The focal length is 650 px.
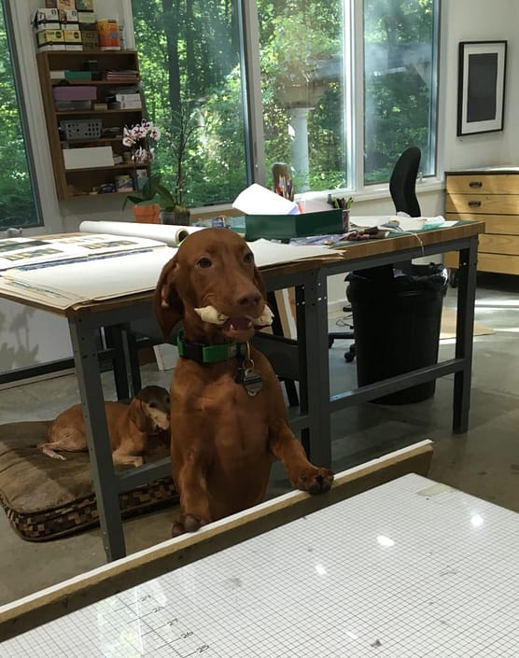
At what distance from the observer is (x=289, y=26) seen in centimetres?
440

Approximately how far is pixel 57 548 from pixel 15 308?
6.09 ft

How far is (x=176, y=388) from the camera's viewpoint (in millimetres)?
1308

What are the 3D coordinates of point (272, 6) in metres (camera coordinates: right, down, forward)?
(0.08, -2.12, 4.29)

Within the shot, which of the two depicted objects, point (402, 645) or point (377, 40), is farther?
point (377, 40)

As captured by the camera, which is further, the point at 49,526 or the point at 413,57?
the point at 413,57

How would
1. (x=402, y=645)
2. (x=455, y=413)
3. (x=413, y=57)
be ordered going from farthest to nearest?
(x=413, y=57) → (x=455, y=413) → (x=402, y=645)

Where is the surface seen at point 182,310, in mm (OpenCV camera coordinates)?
(-160, -39, 1356)

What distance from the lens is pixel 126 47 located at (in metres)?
3.61

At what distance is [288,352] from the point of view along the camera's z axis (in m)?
2.23

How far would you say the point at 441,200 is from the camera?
5.39 meters

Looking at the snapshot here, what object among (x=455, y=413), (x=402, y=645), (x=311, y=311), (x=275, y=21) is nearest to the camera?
(x=402, y=645)

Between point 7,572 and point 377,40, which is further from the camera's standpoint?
point 377,40

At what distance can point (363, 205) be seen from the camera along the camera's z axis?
4.93 meters

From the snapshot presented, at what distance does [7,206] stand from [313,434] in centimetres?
242

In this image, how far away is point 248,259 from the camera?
1.29 m

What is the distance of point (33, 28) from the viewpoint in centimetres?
332

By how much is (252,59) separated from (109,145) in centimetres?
123

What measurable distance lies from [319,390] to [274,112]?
3.03 meters

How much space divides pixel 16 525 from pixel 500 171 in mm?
4165

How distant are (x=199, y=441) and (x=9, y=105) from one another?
2.86m

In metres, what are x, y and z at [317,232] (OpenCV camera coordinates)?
(0.20, -0.33, 2.21)

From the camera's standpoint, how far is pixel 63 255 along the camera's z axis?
2.01 metres
